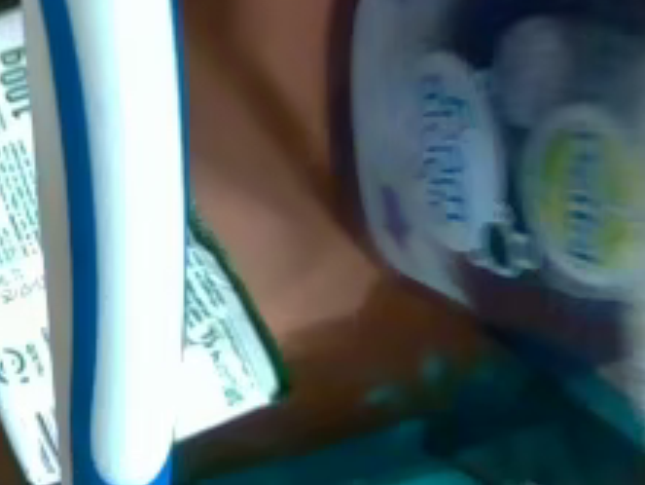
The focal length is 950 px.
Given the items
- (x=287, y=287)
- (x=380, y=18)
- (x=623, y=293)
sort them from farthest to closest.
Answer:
1. (x=287, y=287)
2. (x=380, y=18)
3. (x=623, y=293)

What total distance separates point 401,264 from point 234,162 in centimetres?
4.0

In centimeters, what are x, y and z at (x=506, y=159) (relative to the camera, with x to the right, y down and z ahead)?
(2.5, -1.2, 14.6)

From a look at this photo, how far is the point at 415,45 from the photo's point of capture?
166mm

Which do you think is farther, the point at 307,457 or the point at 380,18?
the point at 307,457

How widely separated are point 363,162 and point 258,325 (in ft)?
0.126

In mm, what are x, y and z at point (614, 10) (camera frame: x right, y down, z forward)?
(34, -28, 126)

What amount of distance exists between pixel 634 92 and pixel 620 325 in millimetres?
30

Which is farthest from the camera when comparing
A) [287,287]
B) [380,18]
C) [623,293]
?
[287,287]

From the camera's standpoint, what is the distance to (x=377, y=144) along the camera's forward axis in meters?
0.184

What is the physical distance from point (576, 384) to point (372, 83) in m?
0.065

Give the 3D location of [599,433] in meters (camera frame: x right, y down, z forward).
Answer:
(0.060, 0.043, 0.225)

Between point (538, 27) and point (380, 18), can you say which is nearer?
point (538, 27)

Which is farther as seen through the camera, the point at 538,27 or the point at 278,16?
the point at 278,16

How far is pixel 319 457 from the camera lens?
215 mm

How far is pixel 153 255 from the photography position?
2.49 inches

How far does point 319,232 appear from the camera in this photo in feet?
0.697

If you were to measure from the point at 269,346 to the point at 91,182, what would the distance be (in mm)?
125

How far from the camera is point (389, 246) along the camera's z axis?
0.640 ft

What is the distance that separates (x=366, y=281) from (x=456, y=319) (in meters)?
0.025

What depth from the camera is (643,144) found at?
0.122 meters

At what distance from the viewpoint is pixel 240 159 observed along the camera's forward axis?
201 mm

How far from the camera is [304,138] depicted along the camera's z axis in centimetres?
20.5
